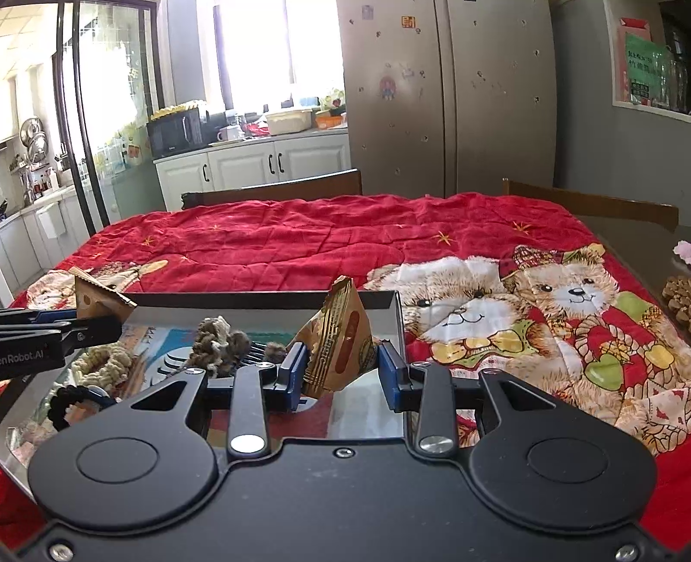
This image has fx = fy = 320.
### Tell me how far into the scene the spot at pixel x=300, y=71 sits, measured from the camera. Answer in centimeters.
Roughly 183 centimeters from the viewpoint.

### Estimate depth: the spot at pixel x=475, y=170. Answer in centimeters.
122 centimeters or so.

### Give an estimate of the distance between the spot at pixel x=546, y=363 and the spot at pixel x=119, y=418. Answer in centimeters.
approx 24 centimeters

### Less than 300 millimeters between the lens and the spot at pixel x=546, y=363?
Yes

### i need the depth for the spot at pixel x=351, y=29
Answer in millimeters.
I'd say 1010 millimeters.

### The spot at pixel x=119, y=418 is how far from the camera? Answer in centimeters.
It's about 5 centimeters away.

